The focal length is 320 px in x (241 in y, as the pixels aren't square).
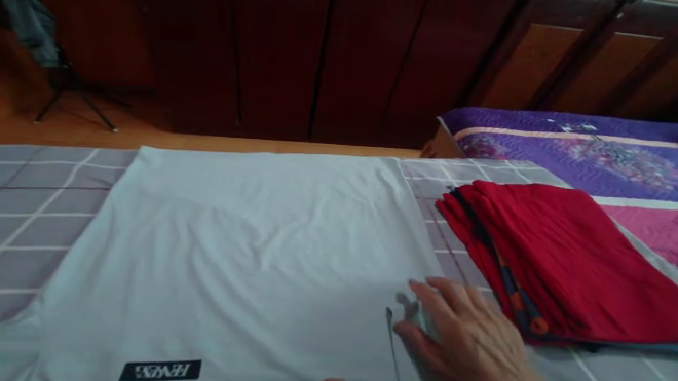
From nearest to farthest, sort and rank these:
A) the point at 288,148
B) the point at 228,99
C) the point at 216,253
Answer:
the point at 216,253 → the point at 228,99 → the point at 288,148

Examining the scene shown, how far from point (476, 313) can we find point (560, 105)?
1791 mm

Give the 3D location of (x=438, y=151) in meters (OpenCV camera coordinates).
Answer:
(0.374, -0.204, 1.237)

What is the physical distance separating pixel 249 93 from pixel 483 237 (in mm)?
1400

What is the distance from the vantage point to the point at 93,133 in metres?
1.639

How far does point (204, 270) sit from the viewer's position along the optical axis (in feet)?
1.153

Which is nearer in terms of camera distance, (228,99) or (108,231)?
(108,231)

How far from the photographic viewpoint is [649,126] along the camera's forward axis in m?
1.287

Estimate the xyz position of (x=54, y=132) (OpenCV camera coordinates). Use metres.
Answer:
(-1.498, -0.411, 1.583)

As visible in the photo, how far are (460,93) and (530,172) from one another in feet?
3.650

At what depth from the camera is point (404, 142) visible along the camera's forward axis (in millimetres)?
1755

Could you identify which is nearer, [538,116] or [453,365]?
[453,365]

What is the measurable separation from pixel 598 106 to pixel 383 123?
1.096 m

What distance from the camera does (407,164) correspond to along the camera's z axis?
1.891 ft

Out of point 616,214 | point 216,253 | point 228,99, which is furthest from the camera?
point 228,99

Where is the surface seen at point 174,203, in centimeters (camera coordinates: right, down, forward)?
(-22.2, 2.2, 42.0)

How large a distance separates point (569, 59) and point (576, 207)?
140.2 centimetres

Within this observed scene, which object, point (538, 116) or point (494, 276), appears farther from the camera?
point (538, 116)

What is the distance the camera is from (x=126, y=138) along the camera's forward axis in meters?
1.646

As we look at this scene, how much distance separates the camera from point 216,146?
1.669m

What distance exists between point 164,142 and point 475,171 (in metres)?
1.636

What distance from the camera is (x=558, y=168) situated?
3.237ft

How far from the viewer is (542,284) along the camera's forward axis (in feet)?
1.152
